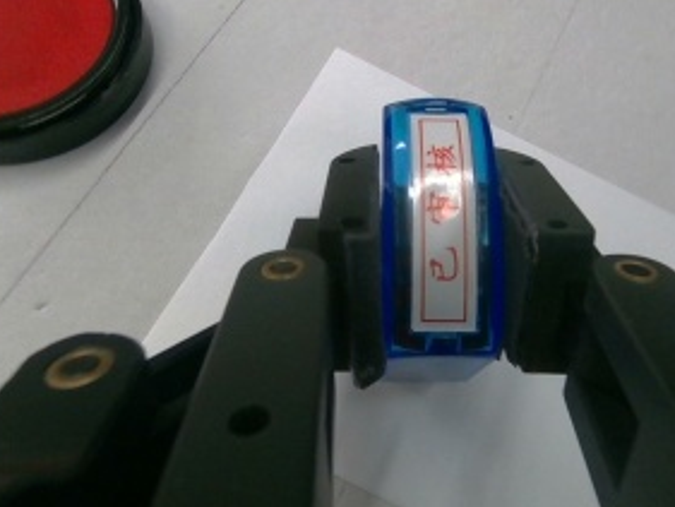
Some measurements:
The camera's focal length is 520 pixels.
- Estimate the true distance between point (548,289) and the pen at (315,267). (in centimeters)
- not visible
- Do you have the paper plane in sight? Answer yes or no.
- no
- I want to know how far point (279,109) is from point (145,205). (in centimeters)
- 4.4 cm
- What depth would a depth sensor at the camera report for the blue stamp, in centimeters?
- 9.6 cm
